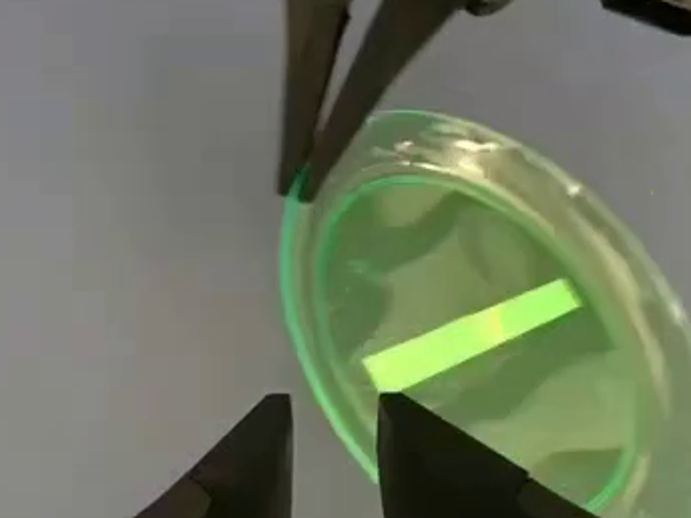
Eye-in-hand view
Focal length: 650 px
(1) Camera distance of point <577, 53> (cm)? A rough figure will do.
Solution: about 30 centimetres
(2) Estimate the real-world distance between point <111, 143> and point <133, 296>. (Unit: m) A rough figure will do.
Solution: about 0.06 metres
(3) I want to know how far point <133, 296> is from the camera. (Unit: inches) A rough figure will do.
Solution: about 8 inches
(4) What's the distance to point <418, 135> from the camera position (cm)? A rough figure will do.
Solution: about 25 centimetres
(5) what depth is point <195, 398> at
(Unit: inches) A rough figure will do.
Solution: about 8 inches
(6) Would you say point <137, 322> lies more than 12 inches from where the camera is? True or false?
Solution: false
